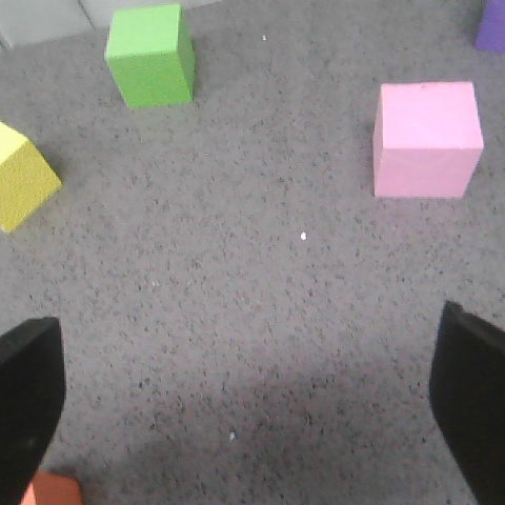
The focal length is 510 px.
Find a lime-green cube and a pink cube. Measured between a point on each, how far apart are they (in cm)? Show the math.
Lime-green cube: at (149, 49), depth ≈ 41.9 cm
Pink cube: at (427, 139), depth ≈ 33.6 cm
Difference across the image ≈ 21.4 cm
Depth difference = 41.9 - 33.6 = 8.3 cm
Straight-line distance = √(difference across the image² + depth difference²) = √(21.4² + 8.3²) = 23.0 cm
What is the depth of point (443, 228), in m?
0.368
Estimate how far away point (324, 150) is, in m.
0.418
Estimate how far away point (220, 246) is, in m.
0.385
